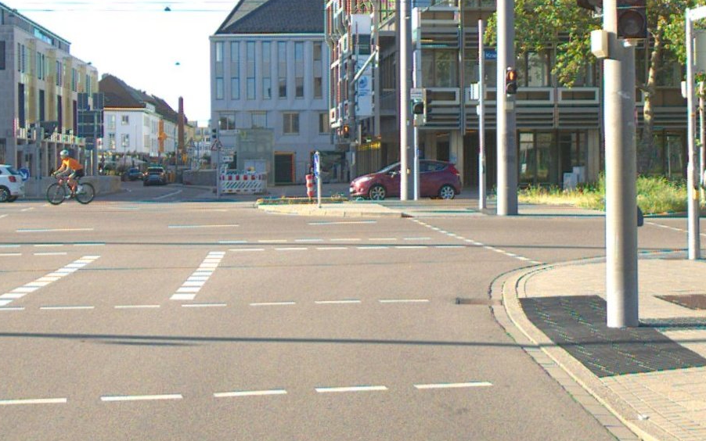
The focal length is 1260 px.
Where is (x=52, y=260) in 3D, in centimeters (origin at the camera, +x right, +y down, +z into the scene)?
(-444, 56, 1870)

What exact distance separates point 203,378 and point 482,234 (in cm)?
1554

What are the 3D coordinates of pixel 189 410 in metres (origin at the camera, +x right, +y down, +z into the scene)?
(-0.99, 1.09, 7.70)

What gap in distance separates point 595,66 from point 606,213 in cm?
3936

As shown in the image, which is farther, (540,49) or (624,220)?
(540,49)

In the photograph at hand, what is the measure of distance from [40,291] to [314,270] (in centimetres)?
390

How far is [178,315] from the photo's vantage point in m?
12.1

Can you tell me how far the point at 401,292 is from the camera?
14093 mm

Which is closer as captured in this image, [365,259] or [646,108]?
[365,259]

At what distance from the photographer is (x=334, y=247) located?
21.0 metres

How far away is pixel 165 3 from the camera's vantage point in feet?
120

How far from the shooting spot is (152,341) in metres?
10.4

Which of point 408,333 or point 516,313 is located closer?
point 408,333

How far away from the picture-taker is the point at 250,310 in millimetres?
12585

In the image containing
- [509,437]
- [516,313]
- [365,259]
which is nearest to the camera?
[509,437]

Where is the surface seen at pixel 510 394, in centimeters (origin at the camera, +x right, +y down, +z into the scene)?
(102, 107, 823)

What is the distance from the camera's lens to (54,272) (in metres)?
16.7

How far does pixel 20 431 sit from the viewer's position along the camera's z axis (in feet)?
23.3

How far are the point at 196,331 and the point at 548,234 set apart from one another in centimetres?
1366

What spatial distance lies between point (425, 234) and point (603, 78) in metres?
44.9

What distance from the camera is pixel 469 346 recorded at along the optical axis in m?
10.2

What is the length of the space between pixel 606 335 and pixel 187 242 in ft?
40.8

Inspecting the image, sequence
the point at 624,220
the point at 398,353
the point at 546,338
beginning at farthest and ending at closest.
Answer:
the point at 624,220
the point at 546,338
the point at 398,353
